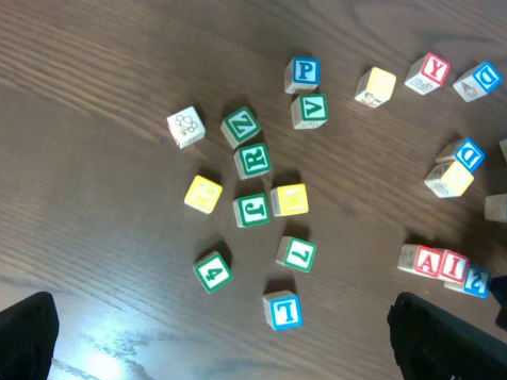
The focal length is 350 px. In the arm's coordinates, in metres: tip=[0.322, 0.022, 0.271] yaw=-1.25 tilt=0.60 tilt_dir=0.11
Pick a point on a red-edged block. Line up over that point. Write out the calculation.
Red-edged block: pixel (454, 269)
Spot straight below the gripper: (183, 255)
Gap right in the image ≈ 0.291 m
Gap up in the image ≈ -0.015 m
Image right, in the arm's axes = (cos(yaw), sin(yaw)) = (cos(-1.25), sin(-1.25)) = (0.315, -0.949)
Image up, in the arm's axes = (-sin(yaw), cos(yaw)) = (0.949, 0.315)
Move = gap right · image right + gap up · image up = 0.291 · (0.315, -0.949) + (-0.015) · (0.949, 0.315) = (0.077, -0.281) m
Target = tip + move = (0.322, 0.022) + (0.077, -0.281) = (0.399, -0.259) m
Distance to move = √(0.077² + (-0.281)²) = 0.291 m
Already lined up (within 0.02 m)? 0.291 ≥ 0.02, so no
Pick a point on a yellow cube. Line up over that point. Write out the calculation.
Yellow cube: pixel (205, 191)
Spot straight below the gripper: (183, 255)
Gap right in the image ≈ 0.020 m
Gap up in the image ≈ 0.066 m
Image right, in the arm's axes = (cos(yaw), sin(yaw)) = (cos(-1.25), sin(-1.25)) = (0.315, -0.949)
Image up, in the arm's axes = (-sin(yaw), cos(yaw)) = (0.949, 0.315)
Move = gap right · image right + gap up · image up = 0.020 · (0.315, -0.949) + 0.066 · (0.949, 0.315) = (0.069, 0.002) m
Target = tip + move = (0.322, 0.022) + (0.069, 0.002) = (0.391, 0.024) m
Distance to move = √(0.069² + 0.002²) = 0.069 m
Already lined up (within 0.02 m)? 0.069 ≥ 0.02, so no
